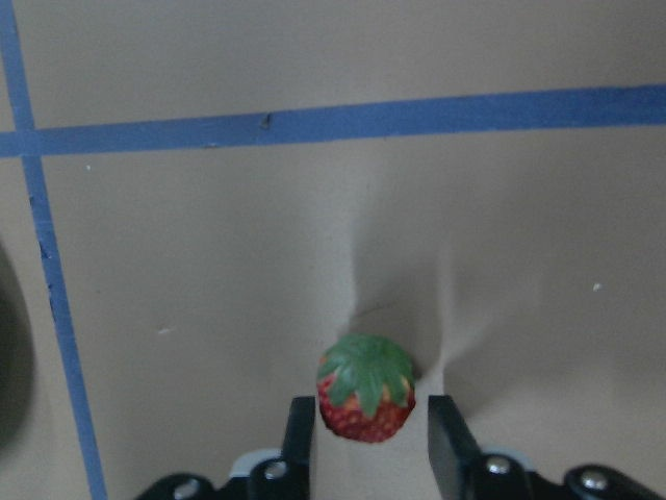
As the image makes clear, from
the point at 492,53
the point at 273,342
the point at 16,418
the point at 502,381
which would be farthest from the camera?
the point at 16,418

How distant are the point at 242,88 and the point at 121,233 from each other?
73mm

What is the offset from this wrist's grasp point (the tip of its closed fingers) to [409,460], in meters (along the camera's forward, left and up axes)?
(0.007, -0.014, -0.015)

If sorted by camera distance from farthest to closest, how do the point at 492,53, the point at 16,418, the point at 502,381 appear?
the point at 16,418
the point at 502,381
the point at 492,53

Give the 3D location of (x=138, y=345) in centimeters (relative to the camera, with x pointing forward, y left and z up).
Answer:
(19.1, 7.7, -3.7)

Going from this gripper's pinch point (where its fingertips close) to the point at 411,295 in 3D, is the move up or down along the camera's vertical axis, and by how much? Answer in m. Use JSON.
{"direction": "up", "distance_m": 0.044}

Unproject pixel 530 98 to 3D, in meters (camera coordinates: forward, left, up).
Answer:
(0.128, -0.052, 0.041)

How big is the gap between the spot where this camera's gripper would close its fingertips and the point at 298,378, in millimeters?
31

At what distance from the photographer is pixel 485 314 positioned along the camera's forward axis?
0.146 m

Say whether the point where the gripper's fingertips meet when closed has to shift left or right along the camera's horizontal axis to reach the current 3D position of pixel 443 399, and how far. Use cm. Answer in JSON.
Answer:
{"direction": "right", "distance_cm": 2.2}

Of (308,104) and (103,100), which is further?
(103,100)

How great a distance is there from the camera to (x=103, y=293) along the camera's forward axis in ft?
0.622

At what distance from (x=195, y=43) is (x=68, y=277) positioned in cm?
10.7

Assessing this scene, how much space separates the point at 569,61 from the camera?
0.405ft

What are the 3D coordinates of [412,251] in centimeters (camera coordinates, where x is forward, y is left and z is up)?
(14.8, -2.4, 0.0)

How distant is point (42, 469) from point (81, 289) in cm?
10.3

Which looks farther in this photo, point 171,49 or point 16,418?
point 16,418

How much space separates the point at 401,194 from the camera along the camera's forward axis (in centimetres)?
14.5

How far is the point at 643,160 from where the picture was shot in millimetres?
124

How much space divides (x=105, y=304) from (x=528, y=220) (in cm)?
15.8

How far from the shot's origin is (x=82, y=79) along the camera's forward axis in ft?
0.551

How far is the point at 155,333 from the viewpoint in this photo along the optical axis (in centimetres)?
18.7

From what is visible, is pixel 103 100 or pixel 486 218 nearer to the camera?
pixel 486 218

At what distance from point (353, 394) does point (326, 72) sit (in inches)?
3.68

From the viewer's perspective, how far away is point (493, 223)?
139mm

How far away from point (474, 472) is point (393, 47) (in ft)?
0.366

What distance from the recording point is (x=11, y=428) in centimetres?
22.7
